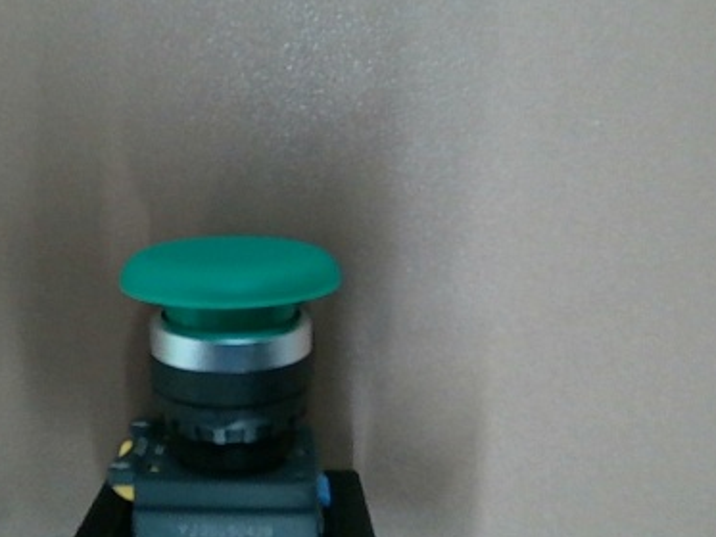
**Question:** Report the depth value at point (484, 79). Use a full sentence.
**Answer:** The distance from the camera to point (484, 79) comes out to 151 millimeters.

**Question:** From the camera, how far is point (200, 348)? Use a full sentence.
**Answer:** The distance from the camera to point (200, 348) is 121 millimeters.

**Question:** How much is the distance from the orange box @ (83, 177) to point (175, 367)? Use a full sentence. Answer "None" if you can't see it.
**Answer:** None

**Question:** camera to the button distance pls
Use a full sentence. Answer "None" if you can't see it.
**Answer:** The distance between the lens and the button is 122 millimeters.

